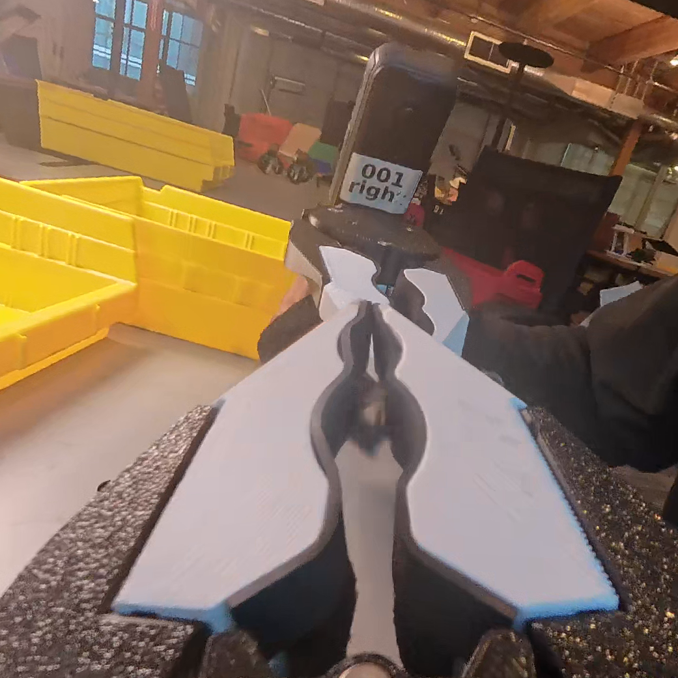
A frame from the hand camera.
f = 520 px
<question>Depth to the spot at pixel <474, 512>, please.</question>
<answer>It's 7.4 centimetres away.</answer>
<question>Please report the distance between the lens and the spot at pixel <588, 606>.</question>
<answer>It's roughly 6.0 centimetres from the lens.</answer>
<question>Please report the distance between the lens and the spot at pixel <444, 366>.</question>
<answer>It's roughly 10.6 centimetres from the lens.</answer>
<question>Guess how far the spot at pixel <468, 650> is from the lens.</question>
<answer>6.8 centimetres.</answer>
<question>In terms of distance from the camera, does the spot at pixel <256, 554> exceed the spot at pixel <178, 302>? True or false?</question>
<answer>false</answer>
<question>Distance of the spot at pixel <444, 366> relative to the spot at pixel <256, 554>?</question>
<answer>Looks like 5.4 centimetres.</answer>
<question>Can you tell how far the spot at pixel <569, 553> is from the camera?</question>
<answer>The depth is 6.7 centimetres.</answer>
